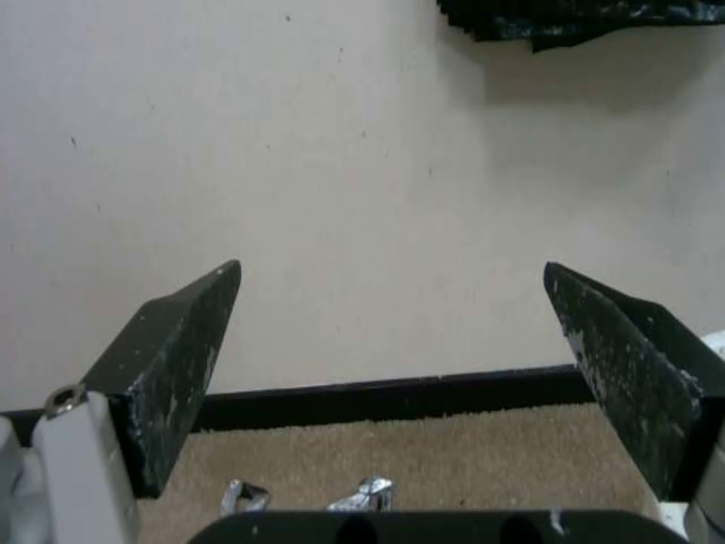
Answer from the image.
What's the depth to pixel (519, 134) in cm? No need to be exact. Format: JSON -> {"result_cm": 40}
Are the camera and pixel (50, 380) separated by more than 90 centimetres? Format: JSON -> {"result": false}
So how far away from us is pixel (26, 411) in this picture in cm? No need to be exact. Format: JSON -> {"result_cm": 56}
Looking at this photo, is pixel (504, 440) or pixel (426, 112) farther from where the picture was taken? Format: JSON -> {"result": "pixel (504, 440)"}
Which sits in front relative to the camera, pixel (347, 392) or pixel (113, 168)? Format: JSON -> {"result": "pixel (113, 168)"}
